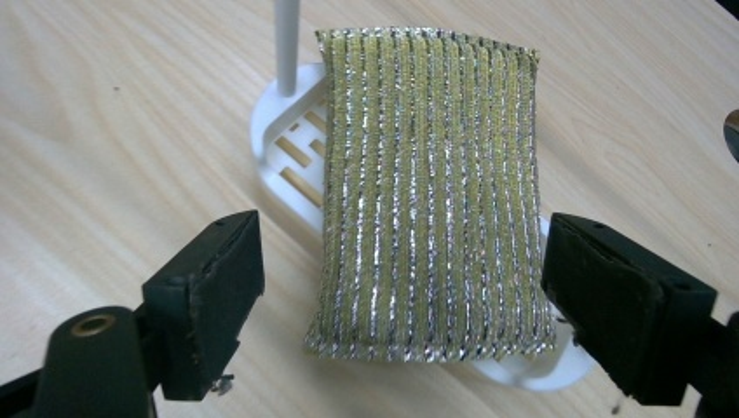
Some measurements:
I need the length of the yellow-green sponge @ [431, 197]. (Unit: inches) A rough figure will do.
about 5 inches
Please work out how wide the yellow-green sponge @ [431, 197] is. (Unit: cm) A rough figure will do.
about 9 centimetres
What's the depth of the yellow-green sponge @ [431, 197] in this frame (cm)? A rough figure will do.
about 14 centimetres
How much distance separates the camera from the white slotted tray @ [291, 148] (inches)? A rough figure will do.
about 6 inches
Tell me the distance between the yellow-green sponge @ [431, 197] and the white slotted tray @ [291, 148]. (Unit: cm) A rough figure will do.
about 6 centimetres
